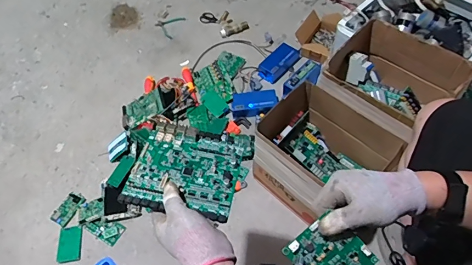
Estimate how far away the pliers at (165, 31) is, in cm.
159.1
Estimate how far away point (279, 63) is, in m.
1.364
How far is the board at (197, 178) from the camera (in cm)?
56.2
